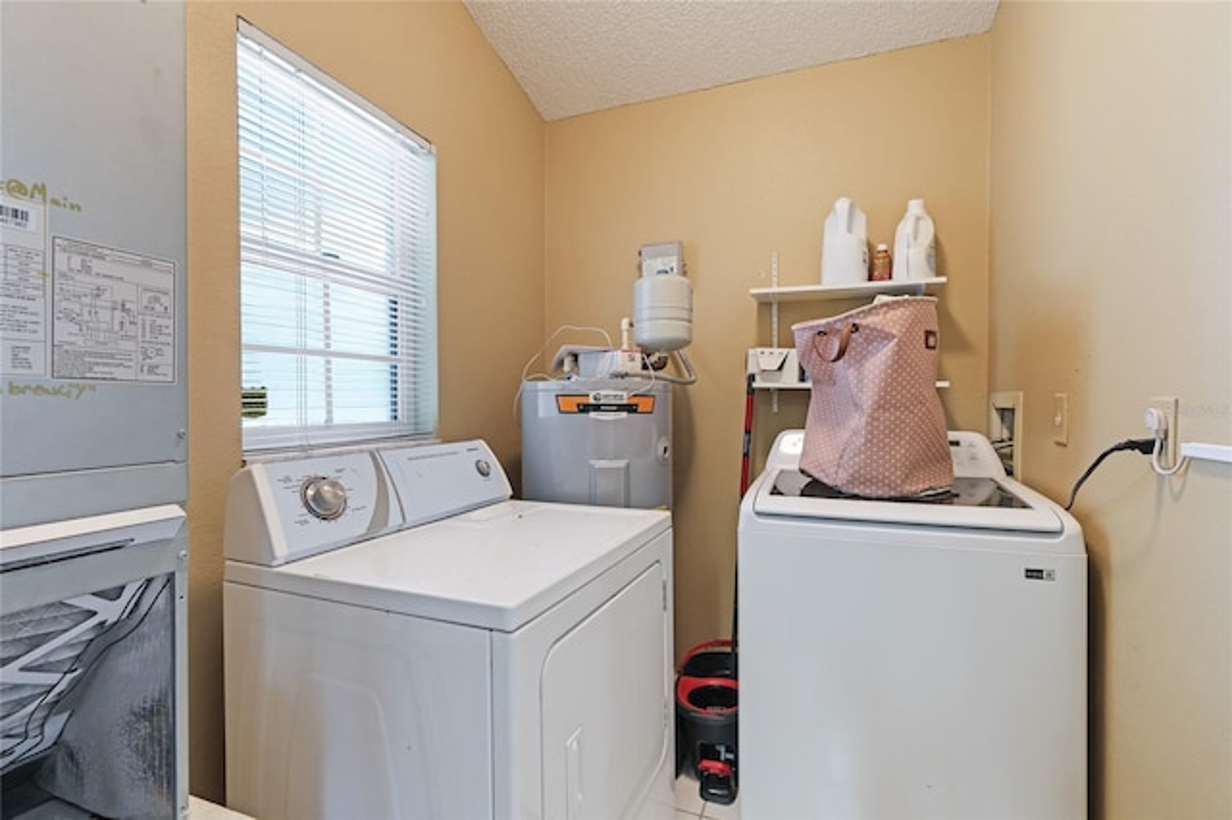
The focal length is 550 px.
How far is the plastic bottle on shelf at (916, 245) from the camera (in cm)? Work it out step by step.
Edge pixels: (913, 199), (913, 281)
True span ≈ 31.0 cm
Apparent span = 281 − 199 = 82 px
Distance = focal length × true span / apparent span = 550 × 31.0 / 82 = 207.9 cm
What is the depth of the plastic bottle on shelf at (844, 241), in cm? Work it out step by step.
Edge pixels: (844, 197), (844, 285)
True span ≈ 34.2 cm
Apparent span = 285 − 197 = 88 px
Distance = focal length × true span / apparent span = 550 × 34.2 / 88 = 213.8 cm
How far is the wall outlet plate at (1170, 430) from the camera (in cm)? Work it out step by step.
Edge pixels: (1163, 396), (1163, 467)
True span ≈ 11.7 cm
Apparent span = 467 − 396 = 71 px
Distance = focal length × true span / apparent span = 550 × 11.7 / 71 = 90.6 cm
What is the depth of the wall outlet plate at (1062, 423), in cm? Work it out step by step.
Edge pixels: (1060, 392), (1061, 446)
True span ≈ 13.8 cm
Apparent span = √((1061 − 1060)² + (446 − 392)²) = 54 px
Distance = focal length × true span / apparent span = 550 × 13.8 / 54 = 140.6 cm
